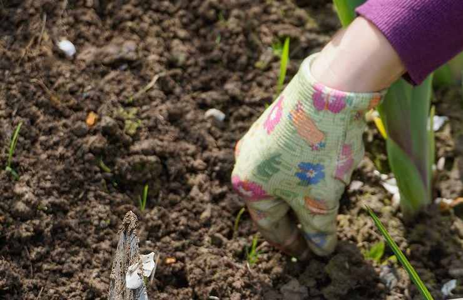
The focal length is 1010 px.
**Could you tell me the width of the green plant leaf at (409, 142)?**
Approx. 1.6 inches

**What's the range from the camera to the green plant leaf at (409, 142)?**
Approx. 36.6 inches

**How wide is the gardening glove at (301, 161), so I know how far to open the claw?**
Approx. 4.0 inches

